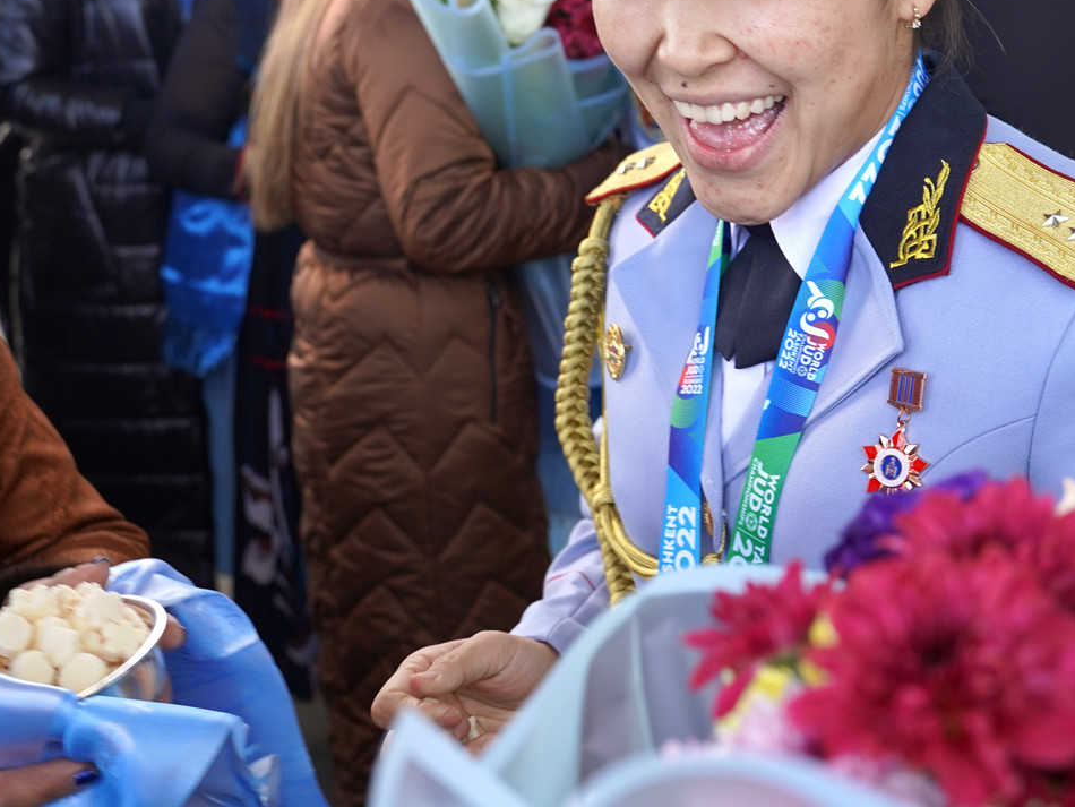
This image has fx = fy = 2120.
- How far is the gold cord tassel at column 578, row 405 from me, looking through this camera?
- 153.9 cm
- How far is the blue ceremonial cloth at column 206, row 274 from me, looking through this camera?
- 255.9 cm
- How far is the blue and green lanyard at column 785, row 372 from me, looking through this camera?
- 133.5 cm
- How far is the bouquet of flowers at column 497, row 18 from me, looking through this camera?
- 209.2 cm
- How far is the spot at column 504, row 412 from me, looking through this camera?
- 211.5 cm
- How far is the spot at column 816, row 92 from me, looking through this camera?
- 133.1 cm
